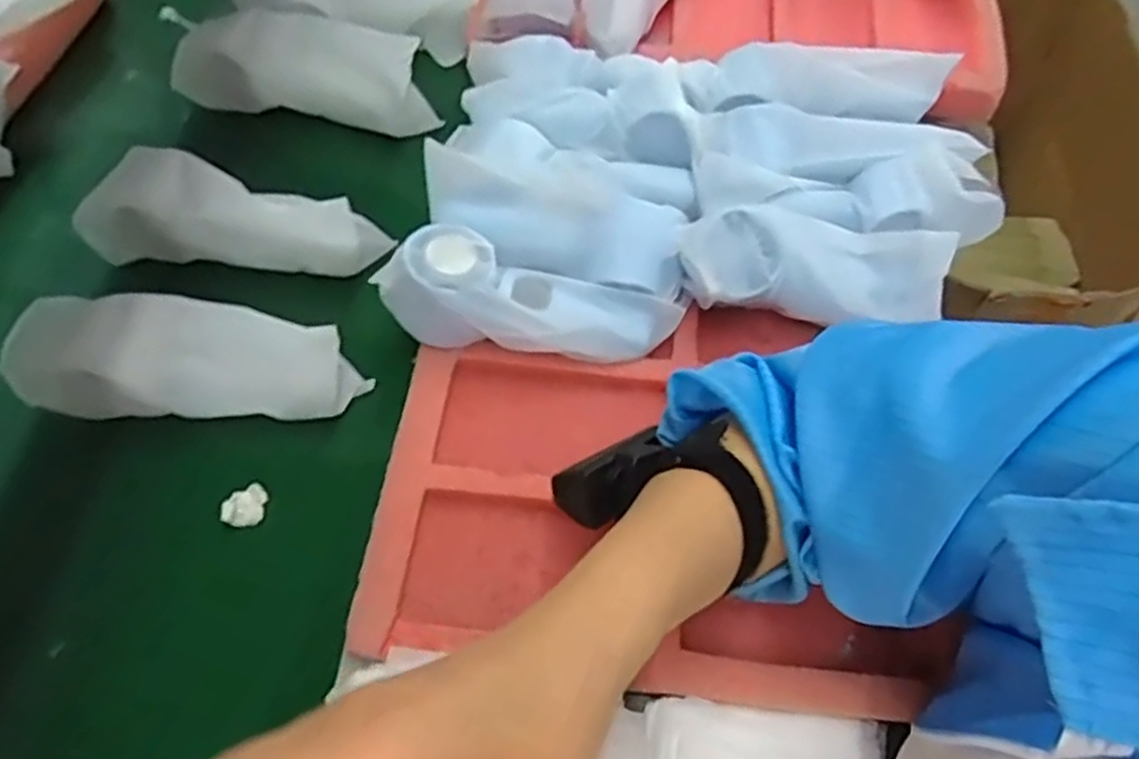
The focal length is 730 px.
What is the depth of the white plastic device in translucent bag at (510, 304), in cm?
44.7
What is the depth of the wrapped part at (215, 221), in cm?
49.8
